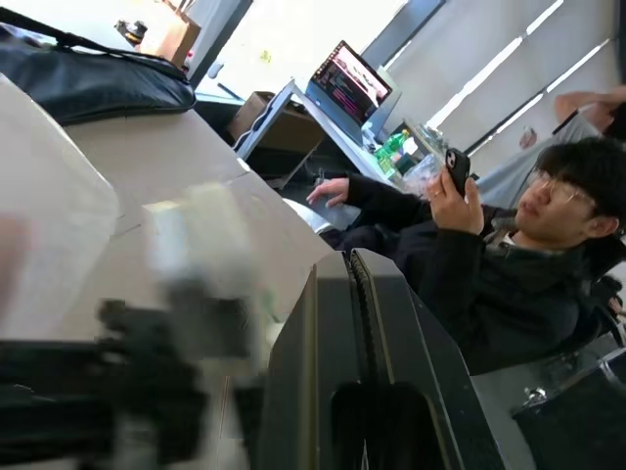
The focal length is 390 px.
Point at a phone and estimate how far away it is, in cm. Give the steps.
Pixel: (458, 168)
Edges: (457, 150), (457, 192)
Size in the image = 192 - 150 = 42 px
Real size ≈ 7.4 cm
Depth = focal length * real size / size in the image = 390 * 7.4 / 42 = 68.7 cm
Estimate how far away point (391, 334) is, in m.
0.064
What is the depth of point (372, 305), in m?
0.070
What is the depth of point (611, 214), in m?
0.742
